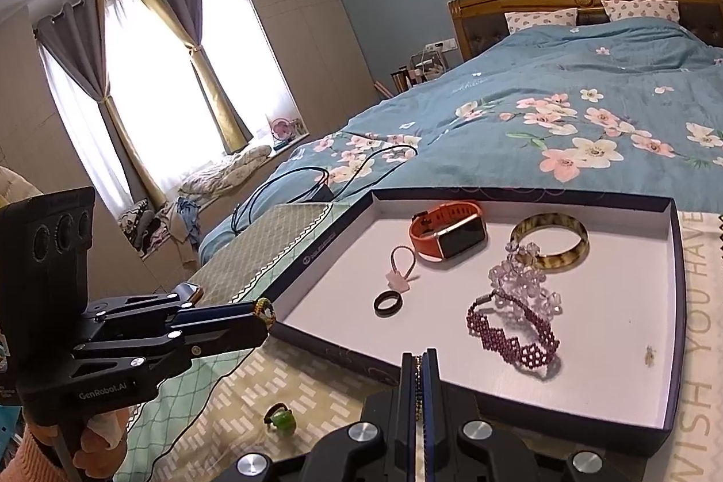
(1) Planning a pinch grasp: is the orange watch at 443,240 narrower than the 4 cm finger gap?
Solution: nope
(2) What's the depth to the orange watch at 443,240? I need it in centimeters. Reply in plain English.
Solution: Relative to the camera, the orange watch at 443,240 sits at a depth of 27.7 cm.
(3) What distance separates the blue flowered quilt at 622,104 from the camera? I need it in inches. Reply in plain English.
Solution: Looking through the camera, the blue flowered quilt at 622,104 is about 26.1 in away.
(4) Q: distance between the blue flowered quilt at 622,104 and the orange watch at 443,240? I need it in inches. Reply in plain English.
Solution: The segment joining the blue flowered quilt at 622,104 and the orange watch at 443,240 has a length of 28.2 in.
